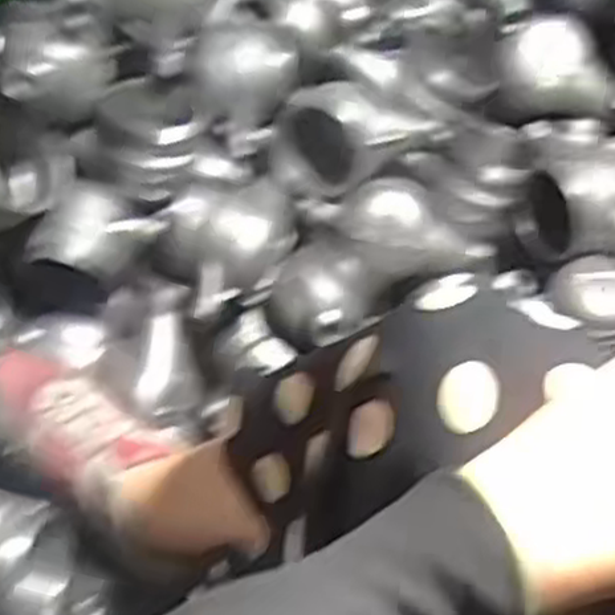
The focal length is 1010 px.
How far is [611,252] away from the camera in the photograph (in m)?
0.788

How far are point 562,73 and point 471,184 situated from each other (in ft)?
0.387

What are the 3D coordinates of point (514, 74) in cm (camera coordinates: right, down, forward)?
(17.6, -19.3, 86.2)

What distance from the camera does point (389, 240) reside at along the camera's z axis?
2.768 feet

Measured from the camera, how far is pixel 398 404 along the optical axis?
433mm

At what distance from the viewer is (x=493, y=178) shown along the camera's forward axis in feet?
2.772

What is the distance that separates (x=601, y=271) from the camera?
0.788 meters

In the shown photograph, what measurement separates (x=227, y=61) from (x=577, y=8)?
28.7 centimetres

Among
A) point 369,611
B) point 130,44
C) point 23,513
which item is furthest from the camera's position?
point 130,44

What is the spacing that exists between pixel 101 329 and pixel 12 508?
20.9 cm

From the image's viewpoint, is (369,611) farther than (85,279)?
No

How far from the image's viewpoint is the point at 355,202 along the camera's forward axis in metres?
0.858

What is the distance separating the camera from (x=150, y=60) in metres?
0.823

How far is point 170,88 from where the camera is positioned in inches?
33.01

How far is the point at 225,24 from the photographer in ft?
2.758

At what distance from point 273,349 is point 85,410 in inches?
7.59

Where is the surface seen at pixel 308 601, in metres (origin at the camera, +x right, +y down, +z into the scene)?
(0.000, 0.094, 0.314)

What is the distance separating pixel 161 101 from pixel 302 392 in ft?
1.344

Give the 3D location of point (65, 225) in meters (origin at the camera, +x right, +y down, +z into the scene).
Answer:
(-0.188, -0.061, 0.822)

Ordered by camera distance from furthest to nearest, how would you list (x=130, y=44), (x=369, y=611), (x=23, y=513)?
(x=130, y=44)
(x=23, y=513)
(x=369, y=611)

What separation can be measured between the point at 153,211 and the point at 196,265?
0.055m

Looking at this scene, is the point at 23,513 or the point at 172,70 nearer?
the point at 23,513
